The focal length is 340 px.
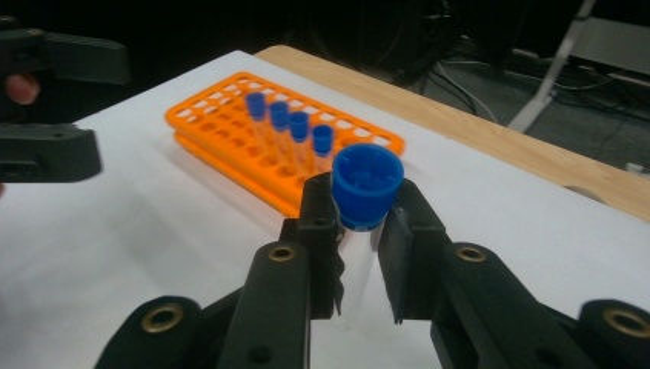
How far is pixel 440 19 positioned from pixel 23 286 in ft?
6.034

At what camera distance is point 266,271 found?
0.207 ft

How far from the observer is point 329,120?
348 millimetres

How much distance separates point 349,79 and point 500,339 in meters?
0.534

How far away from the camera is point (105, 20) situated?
91.1 centimetres

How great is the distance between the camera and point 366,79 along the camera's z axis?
0.545 m

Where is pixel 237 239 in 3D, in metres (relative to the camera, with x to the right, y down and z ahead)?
(-0.080, 0.050, 0.306)

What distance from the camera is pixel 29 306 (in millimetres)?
264

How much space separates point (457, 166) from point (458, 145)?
1.57 inches

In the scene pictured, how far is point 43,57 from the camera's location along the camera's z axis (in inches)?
7.39

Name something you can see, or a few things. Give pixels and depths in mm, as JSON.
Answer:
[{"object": "tube", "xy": [368, 183], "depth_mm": 71}]

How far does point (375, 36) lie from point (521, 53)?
100.0 cm

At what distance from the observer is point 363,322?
0.826 feet

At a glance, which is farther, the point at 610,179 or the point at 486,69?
the point at 486,69

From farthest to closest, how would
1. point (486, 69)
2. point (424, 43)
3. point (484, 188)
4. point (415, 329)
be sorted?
point (486, 69)
point (424, 43)
point (484, 188)
point (415, 329)

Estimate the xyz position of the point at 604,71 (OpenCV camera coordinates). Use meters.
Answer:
(1.406, -0.569, 1.672)

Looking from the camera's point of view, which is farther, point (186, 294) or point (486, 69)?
point (486, 69)

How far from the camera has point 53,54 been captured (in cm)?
19.4
